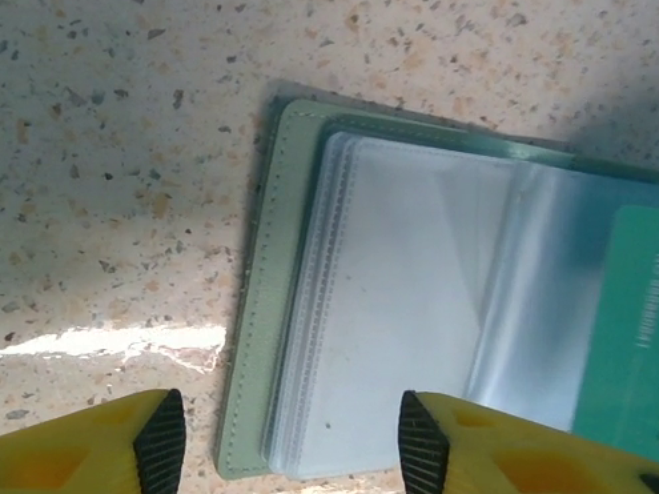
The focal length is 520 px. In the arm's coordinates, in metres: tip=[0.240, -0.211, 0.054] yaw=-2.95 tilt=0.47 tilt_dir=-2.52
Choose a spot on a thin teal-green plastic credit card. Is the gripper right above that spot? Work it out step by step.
Thin teal-green plastic credit card: pixel (653, 334)
Going straight down, the gripper lands at: (218, 315)
Error right in the image: about 0.108 m
Error up in the image: about -0.009 m
Image right, in the arm's axes = (cos(yaw), sin(yaw)) = (cos(-2.95), sin(-2.95)) = (-0.982, -0.190)
Image up, in the arm's axes = (-sin(yaw), cos(yaw)) = (0.190, -0.982)
Move = error right * image right + error up * image up = 0.108 * (-0.982, -0.190) + (-0.009) * (0.190, -0.982) = (-0.108, -0.012) m
Goal = tip + move = (0.240, -0.211) + (-0.108, -0.012) = (0.132, -0.223) m
Length of the move = sqrt((-0.108)^2 + (-0.012)^2) = 0.109 m
Lined up (within 0.02 m)? 0.109 >= 0.02, so no
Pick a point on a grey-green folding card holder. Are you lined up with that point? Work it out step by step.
Grey-green folding card holder: pixel (288, 228)
Going straight down, the gripper lands at: (218, 315)
Error right in the image: about 0.019 m
Error up in the image: about 0.021 m
Image right, in the arm's axes = (cos(yaw), sin(yaw)) = (cos(-2.95), sin(-2.95)) = (-0.982, -0.190)
Image up, in the arm's axes = (-sin(yaw), cos(yaw)) = (0.190, -0.982)
Move = error right * image right + error up * image up = 0.019 * (-0.982, -0.190) + 0.021 * (0.190, -0.982) = (-0.015, -0.024) m
Goal = tip + move = (0.240, -0.211) + (-0.015, -0.024) = (0.225, -0.235) m
Length of the move = sqrt((-0.015)^2 + (-0.024)^2) = 0.028 m
Lined up (within 0.02 m)? 0.028 >= 0.02, so no
